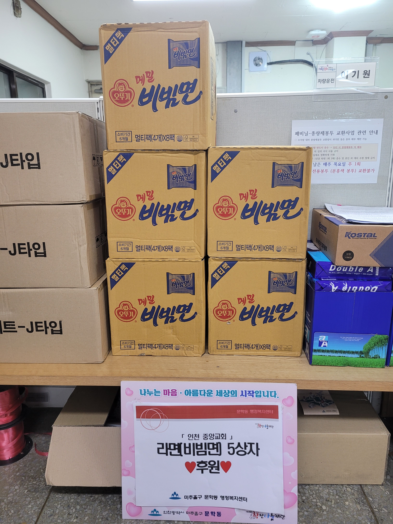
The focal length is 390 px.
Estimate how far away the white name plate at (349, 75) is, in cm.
127.7
